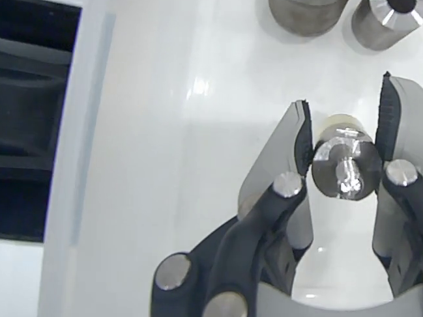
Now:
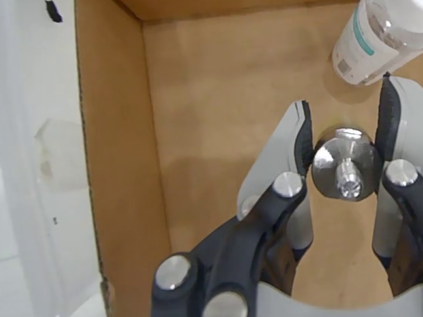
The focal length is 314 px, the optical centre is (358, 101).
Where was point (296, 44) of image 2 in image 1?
out of view
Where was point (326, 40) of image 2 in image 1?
out of view
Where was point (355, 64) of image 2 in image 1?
out of view
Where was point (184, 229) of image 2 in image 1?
out of view
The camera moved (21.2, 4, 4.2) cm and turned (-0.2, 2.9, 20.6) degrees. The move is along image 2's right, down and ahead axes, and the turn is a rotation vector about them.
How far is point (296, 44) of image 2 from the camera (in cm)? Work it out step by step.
In image 1: out of view, so can't triangulate
Depth ≈ 21.9 cm
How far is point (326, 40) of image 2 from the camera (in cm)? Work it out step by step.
In image 1: out of view, so can't triangulate
Depth ≈ 22.3 cm
